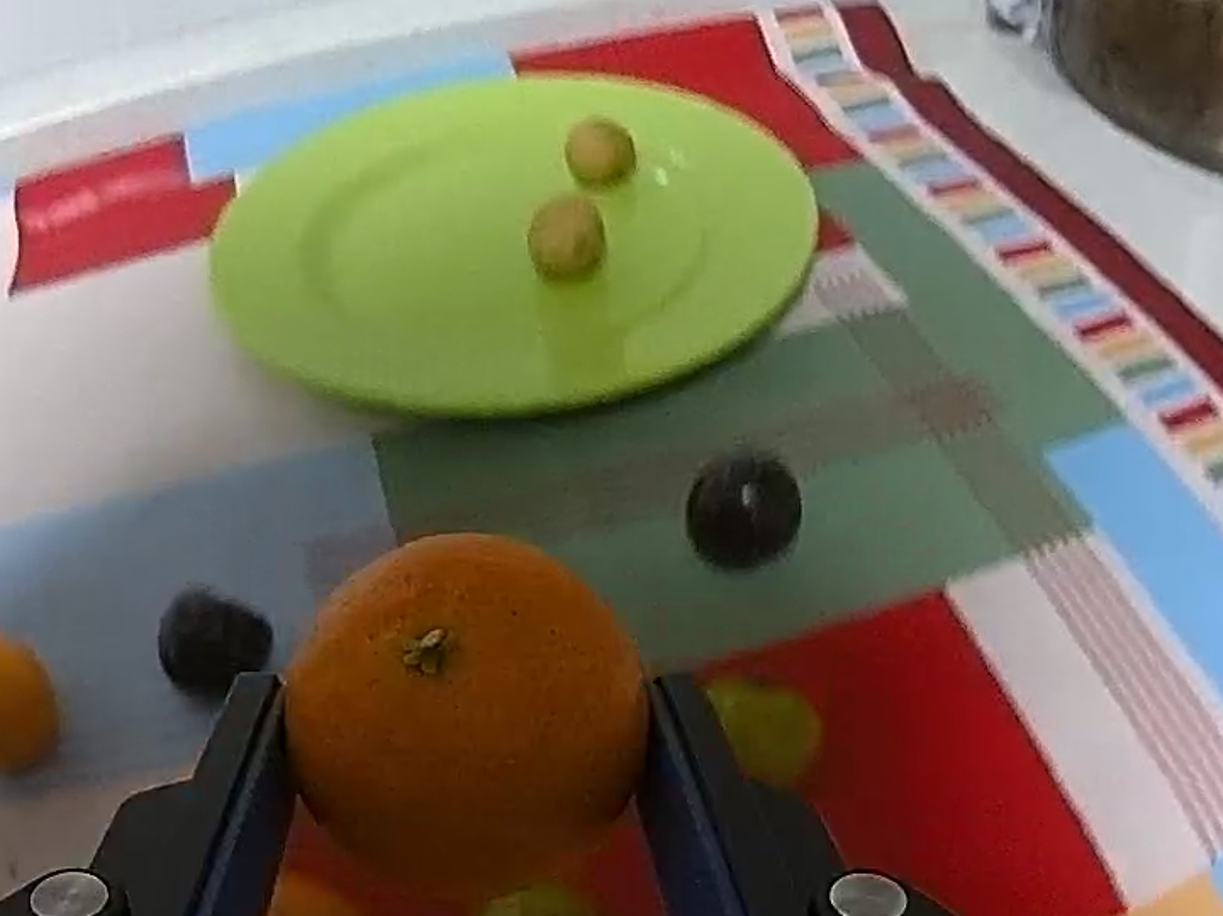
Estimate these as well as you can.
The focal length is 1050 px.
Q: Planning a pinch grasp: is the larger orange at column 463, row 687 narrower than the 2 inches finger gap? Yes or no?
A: yes
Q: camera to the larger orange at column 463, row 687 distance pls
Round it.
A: 4 inches
